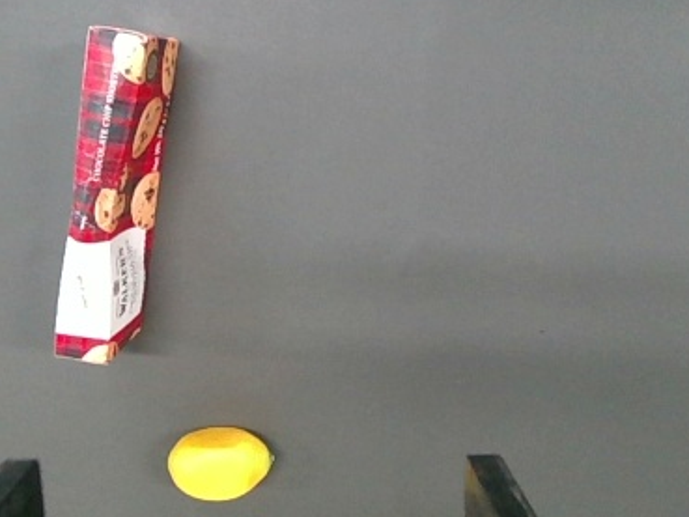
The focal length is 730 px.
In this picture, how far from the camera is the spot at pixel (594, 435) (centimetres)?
63.6 centimetres
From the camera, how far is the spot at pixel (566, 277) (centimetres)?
59.7 centimetres
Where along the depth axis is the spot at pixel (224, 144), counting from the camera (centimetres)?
54.9 centimetres
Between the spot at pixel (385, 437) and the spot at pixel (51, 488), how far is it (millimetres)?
298 millimetres
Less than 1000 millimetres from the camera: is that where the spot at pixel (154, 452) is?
yep
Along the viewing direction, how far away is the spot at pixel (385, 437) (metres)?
0.620 metres
